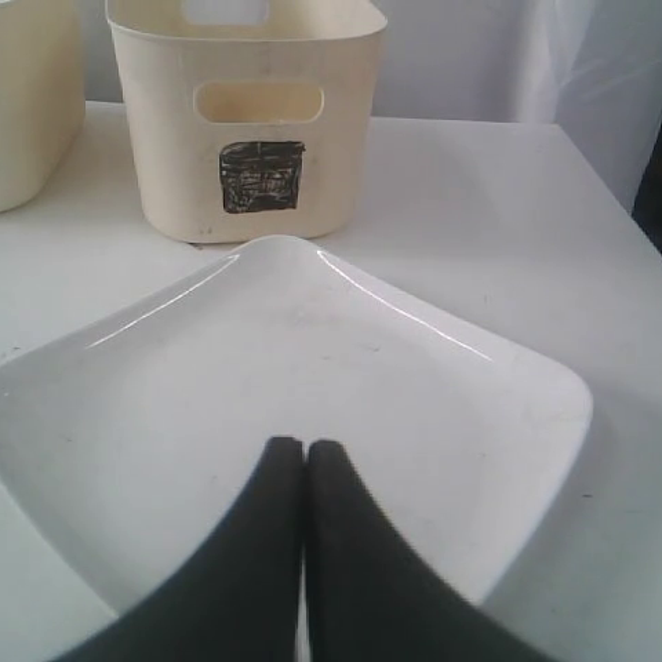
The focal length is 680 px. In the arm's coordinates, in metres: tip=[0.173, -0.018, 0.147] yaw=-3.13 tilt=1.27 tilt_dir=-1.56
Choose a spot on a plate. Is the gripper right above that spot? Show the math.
Plate: at (279, 345)
Going straight down, the gripper lands: below the image
Gap right in the image ≈ -0.009 m
Gap up in the image ≈ 0.232 m
Image right, in the arm's axes = (cos(yaw), sin(yaw)) = (cos(-3.13), sin(-3.13)) = (-1.000, -0.012)
Image up, in the arm's axes = (-sin(yaw), cos(yaw)) = (0.012, -1.000)
Move = gap right × image right + gap up × image up = -0.009 × (-1.000, -0.012) + 0.232 × (0.012, -1.000) = (0.012, -0.232) m
New position = tip + move = (0.173, -0.018) + (0.012, -0.232) = (0.185, -0.250) m
Length of the move = √(0.012² + (-0.232)²) = 0.232 m
Lined up (within 0.02 m)? 0.232 ≥ 0.02, so no
